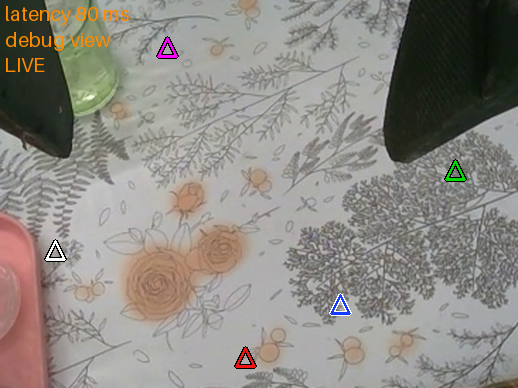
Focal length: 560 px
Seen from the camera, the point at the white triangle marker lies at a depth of 34.5cm.
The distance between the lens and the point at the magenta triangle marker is 38.8cm.
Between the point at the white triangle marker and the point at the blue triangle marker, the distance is 18.0cm.
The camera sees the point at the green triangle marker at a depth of 34.2cm.
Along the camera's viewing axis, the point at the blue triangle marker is 32.0cm out.
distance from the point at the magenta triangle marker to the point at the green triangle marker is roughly 20.8cm
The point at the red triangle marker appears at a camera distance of 31.4cm.
